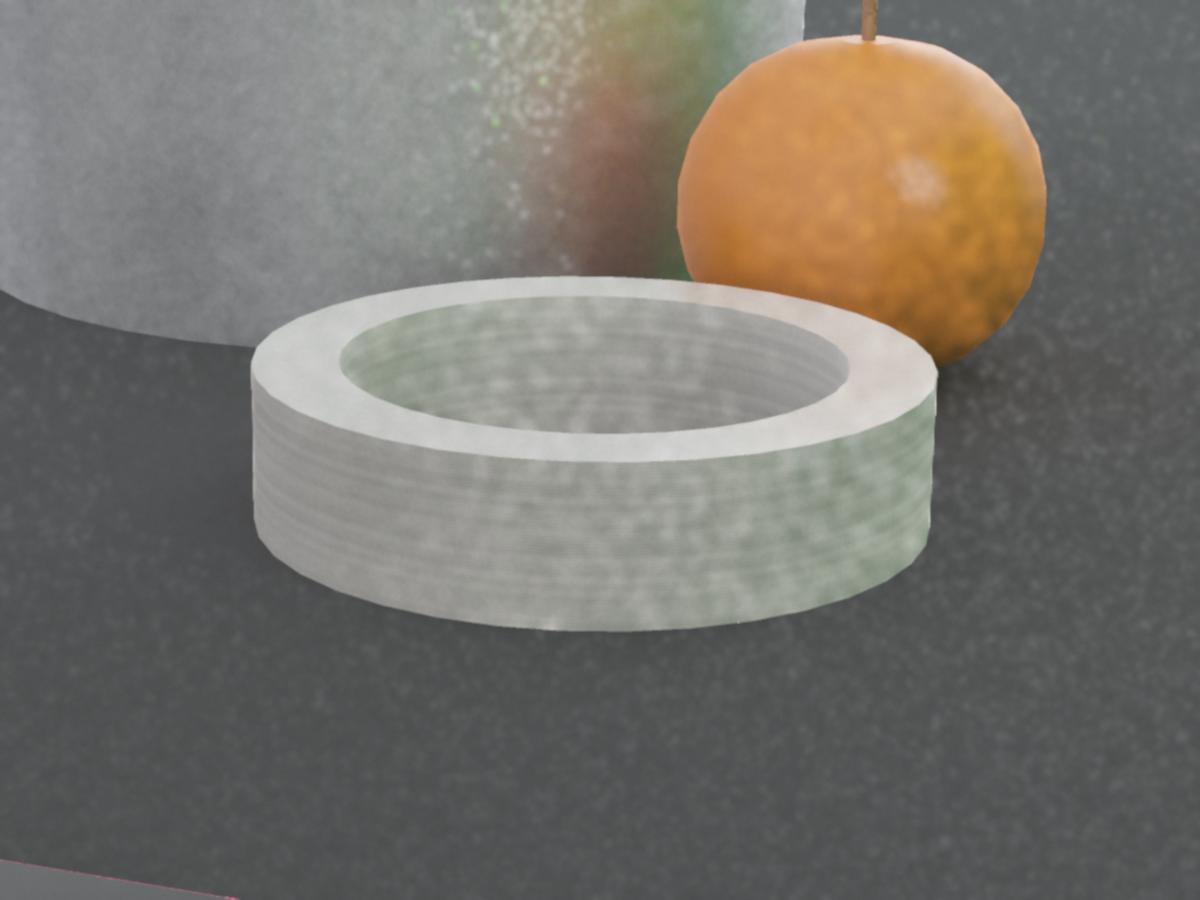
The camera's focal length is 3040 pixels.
Question: Depth estimate for the spot at pixel (680, 513), please.
Options: 0.751 m | 0.406 m | 1.387 m | 0.220 m
Answer: 0.406 m

Question: What's the camera's distance to the spot at pixel (320, 282)?
Options: 0.539 m | 0.371 m | 0.176 m | 0.255 m
Answer: 0.539 m

Question: Compute the depth of the spot at pixel (1016, 237) in camera coordinates.
Options: 0.338 m | 0.508 m | 0.225 m
Answer: 0.508 m

Question: How much extra depth does the spot at pixel (691, 258) have over the spot at pixel (888, 494)?
Options: 0.094 m | 0.048 m
Answer: 0.094 m

Question: Camera-to-spot at pixel (592, 177) range?
Options: 0.167 m | 0.092 m | 0.301 m | 0.544 m
Answer: 0.544 m

Question: At what distance from the camera does the spot at pixel (513, 565) appear?
Options: 0.281 m | 0.408 m | 0.194 m
Answer: 0.408 m

Question: Find the real distance, not the image one, between the spot at pixel (888, 494) and the spot at pixel (320, 282).
Options: 0.148 m | 0.245 m
Answer: 0.148 m

Question: How far is the spot at pixel (680, 513) to the spot at pixel (592, 177)?
Options: 0.244 m | 0.150 m
Answer: 0.150 m

